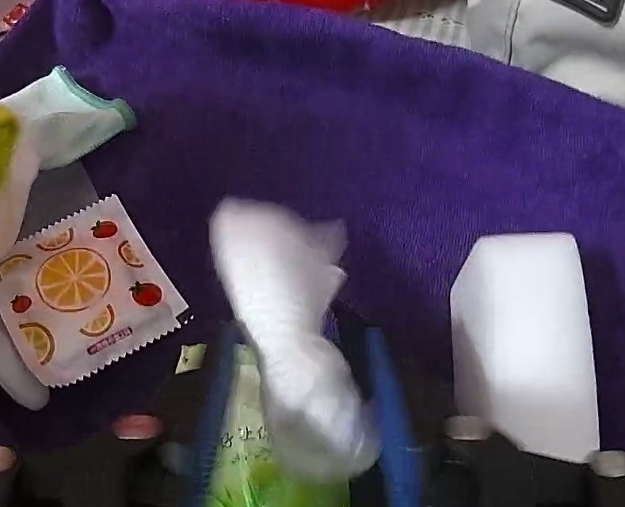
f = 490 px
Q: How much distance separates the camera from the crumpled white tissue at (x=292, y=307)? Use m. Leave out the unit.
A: 0.123
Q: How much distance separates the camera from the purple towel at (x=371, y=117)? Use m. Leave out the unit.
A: 0.196
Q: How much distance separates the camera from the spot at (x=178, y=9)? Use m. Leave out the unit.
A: 0.202
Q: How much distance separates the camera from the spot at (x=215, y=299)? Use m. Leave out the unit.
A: 0.177
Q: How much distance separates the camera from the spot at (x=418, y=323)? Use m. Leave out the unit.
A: 0.165
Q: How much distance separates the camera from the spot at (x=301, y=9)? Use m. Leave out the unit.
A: 0.186
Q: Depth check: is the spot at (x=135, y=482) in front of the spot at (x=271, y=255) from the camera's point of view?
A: Yes
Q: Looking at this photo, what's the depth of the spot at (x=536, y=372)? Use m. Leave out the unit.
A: 0.107
